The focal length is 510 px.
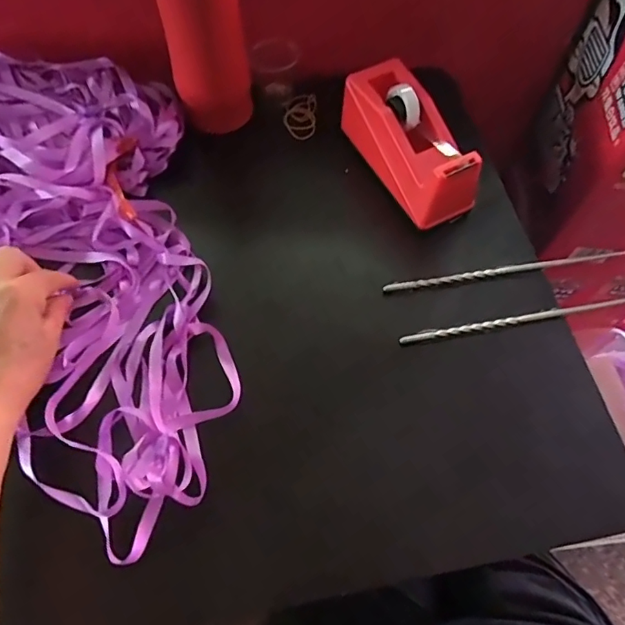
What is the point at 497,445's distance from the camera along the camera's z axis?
45.8 centimetres

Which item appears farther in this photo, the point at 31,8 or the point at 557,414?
the point at 31,8

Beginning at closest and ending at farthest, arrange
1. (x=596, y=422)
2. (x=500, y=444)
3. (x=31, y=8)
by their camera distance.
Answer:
(x=596, y=422), (x=500, y=444), (x=31, y=8)

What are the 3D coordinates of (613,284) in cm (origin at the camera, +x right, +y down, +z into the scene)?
(42.5, -4.0, 72.5)

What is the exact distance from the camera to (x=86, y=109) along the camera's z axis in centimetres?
48.2

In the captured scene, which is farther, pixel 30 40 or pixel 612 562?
pixel 612 562

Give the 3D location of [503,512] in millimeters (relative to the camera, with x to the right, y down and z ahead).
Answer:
(169, 177, 453)

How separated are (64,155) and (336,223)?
274mm

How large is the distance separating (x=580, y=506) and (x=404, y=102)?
369 mm

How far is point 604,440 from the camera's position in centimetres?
40.3

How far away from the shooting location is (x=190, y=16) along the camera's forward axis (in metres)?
0.424

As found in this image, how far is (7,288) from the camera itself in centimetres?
34.7

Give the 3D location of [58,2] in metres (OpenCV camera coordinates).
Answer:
(-0.278, -0.340, 0.562)

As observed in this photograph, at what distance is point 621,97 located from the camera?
1.609ft

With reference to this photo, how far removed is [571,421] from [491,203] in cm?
20.6

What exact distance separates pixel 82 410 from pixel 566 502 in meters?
0.392

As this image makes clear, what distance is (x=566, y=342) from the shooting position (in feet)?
1.392

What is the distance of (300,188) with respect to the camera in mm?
593

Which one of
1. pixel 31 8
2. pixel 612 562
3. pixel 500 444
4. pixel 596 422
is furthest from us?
pixel 612 562

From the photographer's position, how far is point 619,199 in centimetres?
53.3

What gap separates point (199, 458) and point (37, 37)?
508 millimetres

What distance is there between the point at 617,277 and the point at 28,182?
724mm
